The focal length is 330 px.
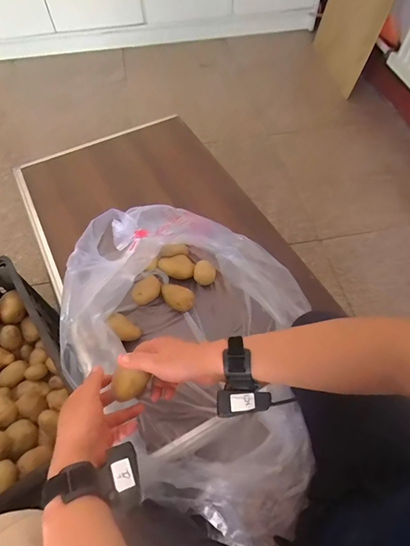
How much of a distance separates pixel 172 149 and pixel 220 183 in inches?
9.04

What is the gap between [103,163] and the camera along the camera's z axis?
1.068 metres

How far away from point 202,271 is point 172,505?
43.4 centimetres

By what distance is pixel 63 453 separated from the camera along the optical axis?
0.375 m

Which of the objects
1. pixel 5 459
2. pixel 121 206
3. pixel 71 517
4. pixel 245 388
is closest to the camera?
pixel 71 517

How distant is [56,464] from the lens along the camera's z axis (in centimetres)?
36.8

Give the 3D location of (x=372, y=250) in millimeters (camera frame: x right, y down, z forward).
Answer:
(574, -77, 1142)

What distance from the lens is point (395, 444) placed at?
512 mm

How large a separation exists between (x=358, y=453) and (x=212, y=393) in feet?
0.841

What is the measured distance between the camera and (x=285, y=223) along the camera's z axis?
1.192 meters

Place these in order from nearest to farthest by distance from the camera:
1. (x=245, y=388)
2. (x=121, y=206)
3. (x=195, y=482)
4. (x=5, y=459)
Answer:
(x=245, y=388) < (x=195, y=482) < (x=5, y=459) < (x=121, y=206)

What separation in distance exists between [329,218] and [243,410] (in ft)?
3.210

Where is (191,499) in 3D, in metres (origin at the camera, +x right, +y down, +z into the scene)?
(-0.022, 0.369, 0.542)

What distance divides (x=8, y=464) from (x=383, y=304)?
3.456ft

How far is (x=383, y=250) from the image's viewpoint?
44.86 inches

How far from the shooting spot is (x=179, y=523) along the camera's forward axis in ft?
1.668

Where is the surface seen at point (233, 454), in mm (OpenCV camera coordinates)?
(58, 372, 680)

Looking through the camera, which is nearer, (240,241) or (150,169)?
(240,241)

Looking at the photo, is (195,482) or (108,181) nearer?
(195,482)

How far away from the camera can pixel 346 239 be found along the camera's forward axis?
116.6 centimetres

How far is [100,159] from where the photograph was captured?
106.6 cm

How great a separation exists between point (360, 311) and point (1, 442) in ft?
3.232

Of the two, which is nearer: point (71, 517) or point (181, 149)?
point (71, 517)
